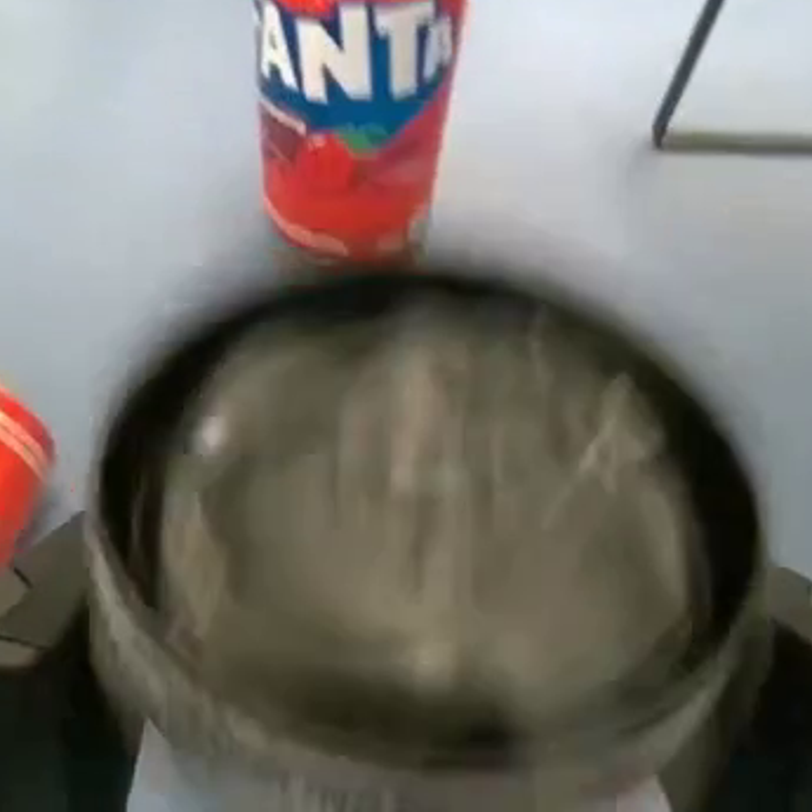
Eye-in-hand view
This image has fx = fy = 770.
The distance from the camera to the red Fanta can located at (354,22) is 20.8 cm.
You point straight at the red Fanta can located at (354,22) after moving 0.3 cm left and 7.8 cm up.
